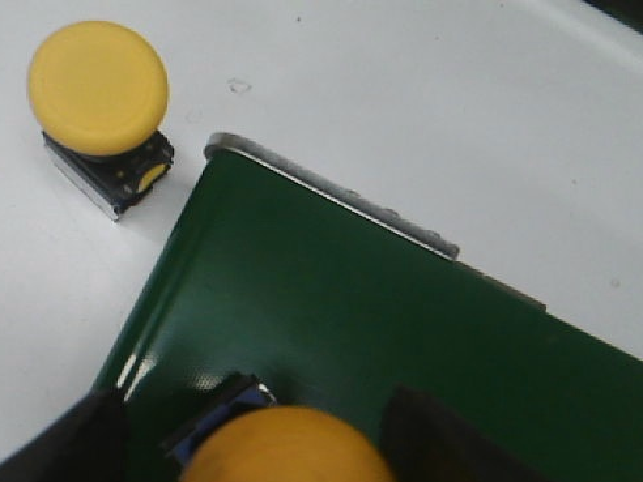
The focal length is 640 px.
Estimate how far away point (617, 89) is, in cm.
29.6
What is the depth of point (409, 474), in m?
0.11
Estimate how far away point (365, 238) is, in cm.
19.1
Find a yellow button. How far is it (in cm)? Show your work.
Location: (97, 85)
Endpoints: (29, 88), (167, 88)
Size in pixels = 167 - 29 = 138 px
Real size ≈ 3.7 cm
Depth = focal length × real size / size in pixels = 640 × 3.7 / 138 = 17.2 cm
